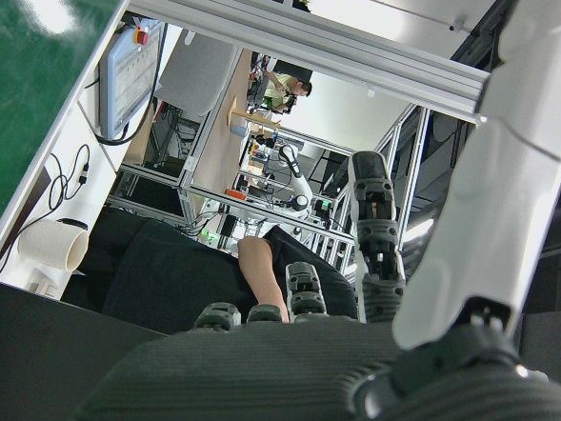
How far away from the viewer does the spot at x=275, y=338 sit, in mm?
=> The camera is 106 mm from the spot at x=275, y=338.
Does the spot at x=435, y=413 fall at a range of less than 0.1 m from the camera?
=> Yep.
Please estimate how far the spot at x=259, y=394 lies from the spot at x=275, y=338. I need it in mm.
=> The distance is about 20 mm.
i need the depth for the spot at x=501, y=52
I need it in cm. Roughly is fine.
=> The depth is 9 cm.
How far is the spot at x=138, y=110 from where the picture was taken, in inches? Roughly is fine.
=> The spot at x=138, y=110 sits about 45 in away.
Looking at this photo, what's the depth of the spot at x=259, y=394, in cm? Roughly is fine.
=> Roughly 9 cm.
